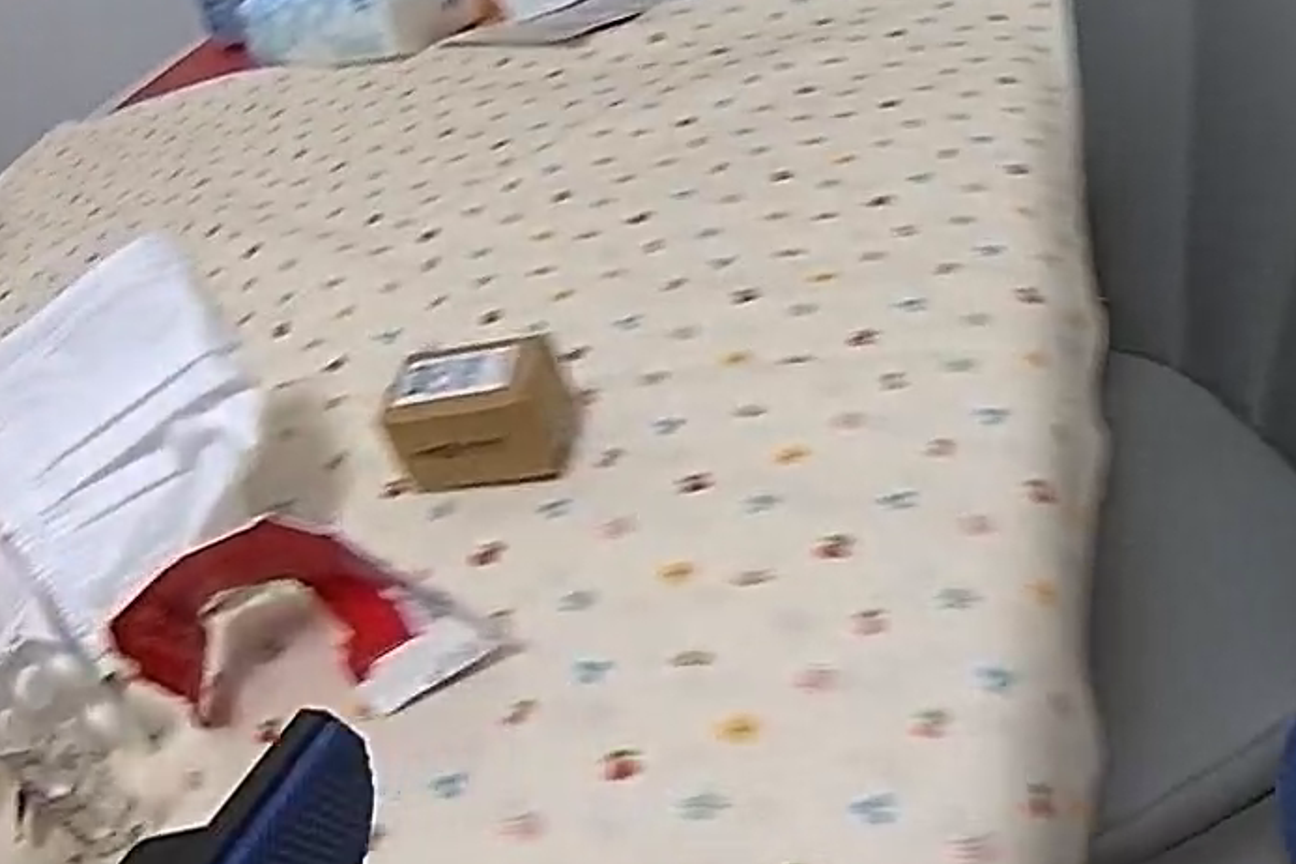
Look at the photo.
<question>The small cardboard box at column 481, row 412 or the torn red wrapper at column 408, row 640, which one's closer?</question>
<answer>The torn red wrapper is closer.</answer>
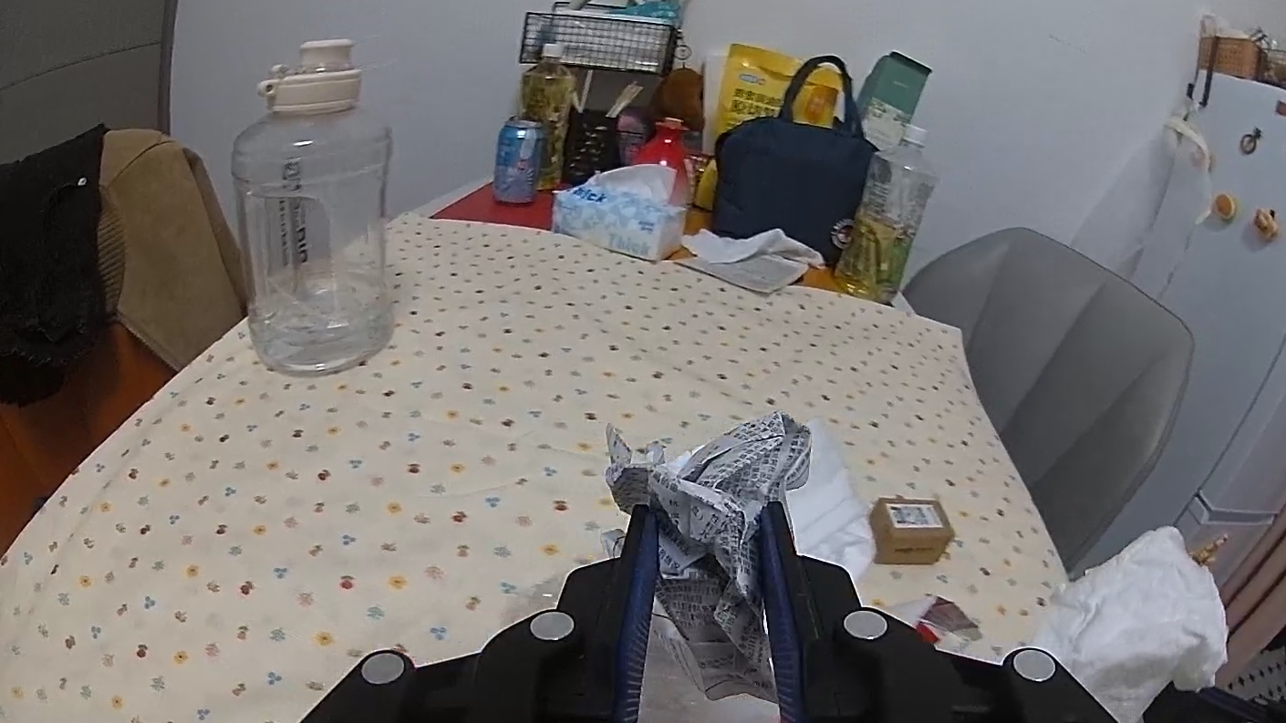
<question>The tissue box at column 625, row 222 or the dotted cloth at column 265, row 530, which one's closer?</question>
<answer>The dotted cloth is closer.</answer>
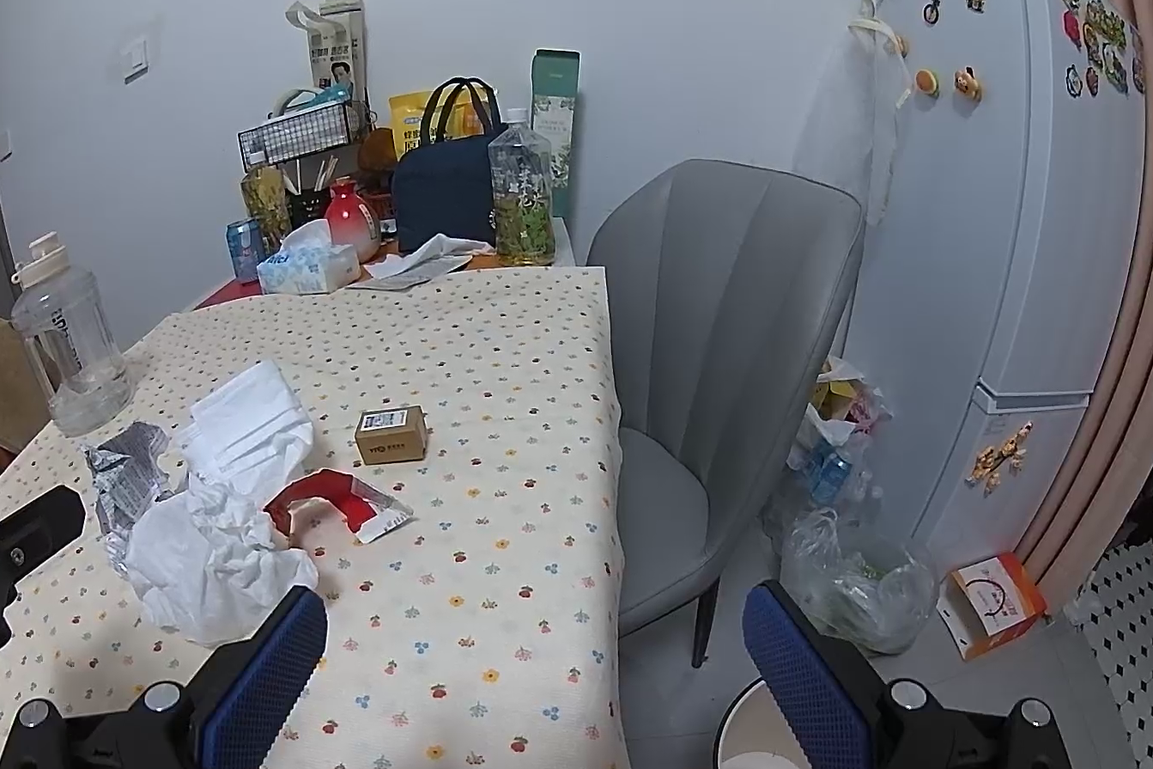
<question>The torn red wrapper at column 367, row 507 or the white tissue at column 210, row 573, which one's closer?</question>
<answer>The white tissue is closer.</answer>
